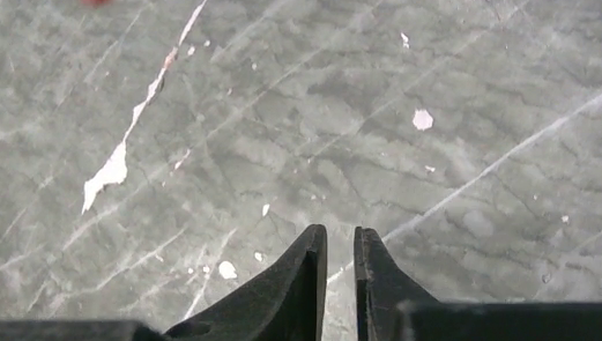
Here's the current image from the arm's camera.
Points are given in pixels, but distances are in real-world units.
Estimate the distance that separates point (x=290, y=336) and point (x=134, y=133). 174 mm
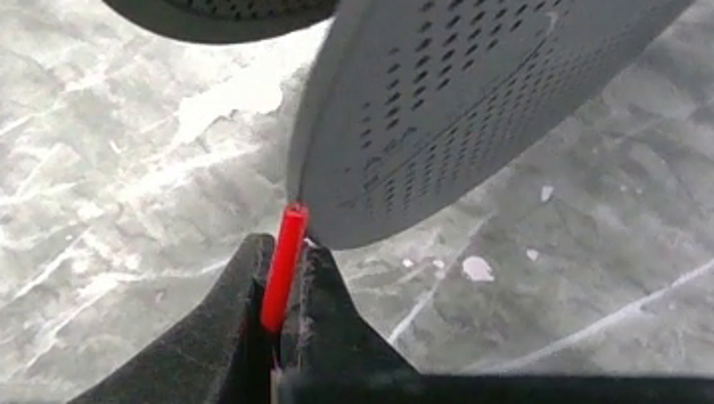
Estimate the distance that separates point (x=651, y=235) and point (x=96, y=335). 150 mm
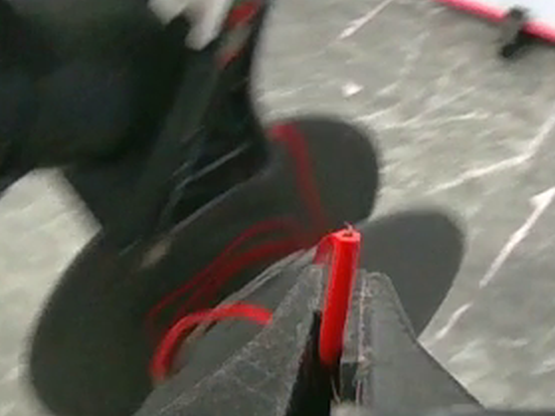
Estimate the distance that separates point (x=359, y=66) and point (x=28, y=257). 284 mm
